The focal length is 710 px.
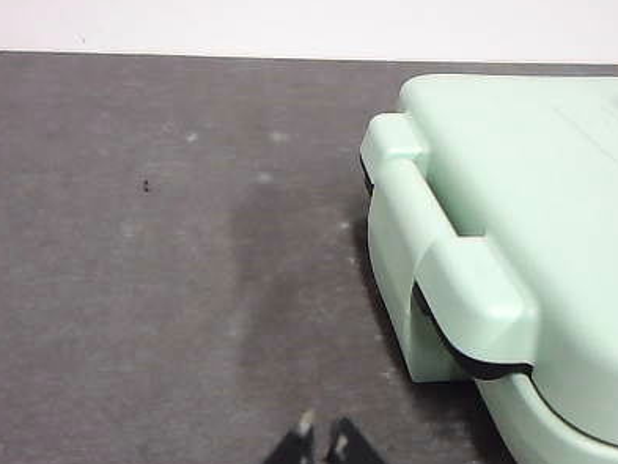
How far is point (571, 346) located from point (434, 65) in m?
0.551

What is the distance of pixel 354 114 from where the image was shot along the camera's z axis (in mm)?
583

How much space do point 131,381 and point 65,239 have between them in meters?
0.125

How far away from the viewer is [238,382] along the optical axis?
0.302 metres

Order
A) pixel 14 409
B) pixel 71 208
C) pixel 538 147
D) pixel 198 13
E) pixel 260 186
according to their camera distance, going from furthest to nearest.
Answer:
pixel 198 13, pixel 260 186, pixel 71 208, pixel 538 147, pixel 14 409

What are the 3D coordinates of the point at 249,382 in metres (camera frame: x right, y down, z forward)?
(-0.026, 0.065, 0.302)

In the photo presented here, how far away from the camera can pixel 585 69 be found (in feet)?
2.389

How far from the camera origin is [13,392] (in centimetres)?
28.9

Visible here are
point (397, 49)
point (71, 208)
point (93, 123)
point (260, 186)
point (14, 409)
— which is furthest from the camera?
point (397, 49)

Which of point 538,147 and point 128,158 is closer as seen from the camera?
point 538,147

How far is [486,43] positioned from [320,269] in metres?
0.445

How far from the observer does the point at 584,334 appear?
8.17 inches

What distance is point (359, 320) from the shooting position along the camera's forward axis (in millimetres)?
345

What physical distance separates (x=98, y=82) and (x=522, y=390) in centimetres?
48.6

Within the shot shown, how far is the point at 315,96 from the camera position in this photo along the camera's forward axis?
61.5 cm

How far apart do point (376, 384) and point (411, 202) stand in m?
0.080

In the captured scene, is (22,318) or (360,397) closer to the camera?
(360,397)

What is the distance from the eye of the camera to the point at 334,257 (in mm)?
393

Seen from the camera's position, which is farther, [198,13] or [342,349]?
[198,13]

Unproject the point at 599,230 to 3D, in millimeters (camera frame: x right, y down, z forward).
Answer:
(104, 0, 254)

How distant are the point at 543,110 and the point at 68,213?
26.6 centimetres

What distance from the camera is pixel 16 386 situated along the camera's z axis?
0.960 feet

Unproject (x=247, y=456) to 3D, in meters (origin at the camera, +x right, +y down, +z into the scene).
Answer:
(-0.023, 0.085, 0.267)
